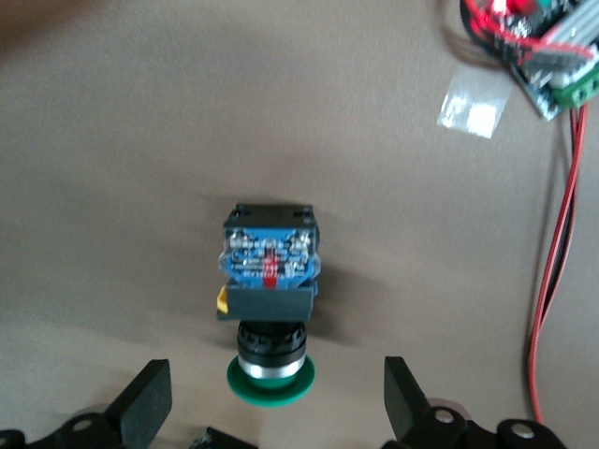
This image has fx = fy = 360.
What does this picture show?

A push button with a green cap and a blue and black body lies on a plain greyish-beige surface in front of black gripper fingers, with a small clear plastic bag, a circuit board and red and black wires to the upper right.

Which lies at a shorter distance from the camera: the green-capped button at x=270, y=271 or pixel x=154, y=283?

green-capped button at x=270, y=271

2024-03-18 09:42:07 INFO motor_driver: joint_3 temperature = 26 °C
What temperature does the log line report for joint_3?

26 °C

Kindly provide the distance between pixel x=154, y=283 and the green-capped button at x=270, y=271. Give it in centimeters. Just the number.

6.4

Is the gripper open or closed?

The gripper is open.

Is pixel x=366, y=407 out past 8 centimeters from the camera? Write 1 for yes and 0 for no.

1

